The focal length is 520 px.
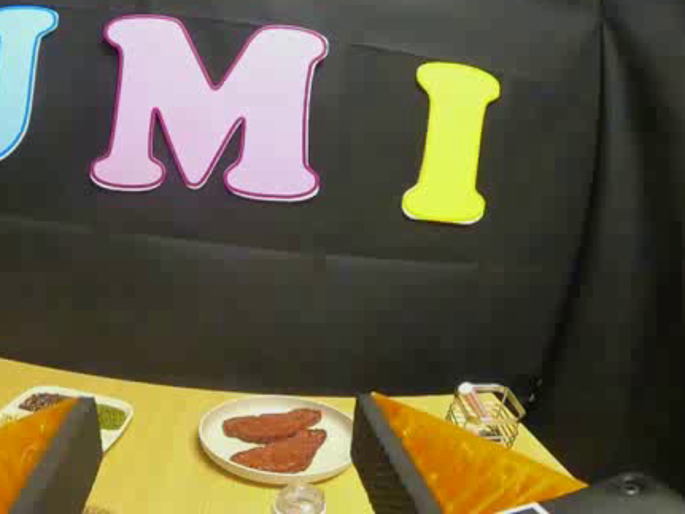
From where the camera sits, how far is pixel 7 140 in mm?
668

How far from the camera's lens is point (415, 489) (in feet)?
0.339

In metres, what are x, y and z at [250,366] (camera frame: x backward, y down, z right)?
(-0.834, 0.209, -0.145)

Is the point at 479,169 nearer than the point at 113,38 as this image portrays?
No

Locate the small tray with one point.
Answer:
(100, 411)

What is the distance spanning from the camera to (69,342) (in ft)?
2.472

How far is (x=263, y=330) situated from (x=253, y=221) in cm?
20.1

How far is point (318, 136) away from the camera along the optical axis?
79.4 centimetres

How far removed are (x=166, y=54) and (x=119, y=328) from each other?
504 mm

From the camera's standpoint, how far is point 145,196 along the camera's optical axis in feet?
2.435

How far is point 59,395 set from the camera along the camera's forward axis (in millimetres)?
612

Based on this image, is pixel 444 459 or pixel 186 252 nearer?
pixel 444 459

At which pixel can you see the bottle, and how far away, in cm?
(297, 505), 29.5 cm

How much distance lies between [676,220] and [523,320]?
1.179 ft

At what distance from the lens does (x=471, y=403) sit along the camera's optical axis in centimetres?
60.6

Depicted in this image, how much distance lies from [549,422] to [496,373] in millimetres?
189

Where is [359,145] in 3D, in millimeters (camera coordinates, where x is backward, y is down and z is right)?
(-814, -201, 31)

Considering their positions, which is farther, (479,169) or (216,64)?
(479,169)

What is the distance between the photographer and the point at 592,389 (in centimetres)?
90.6
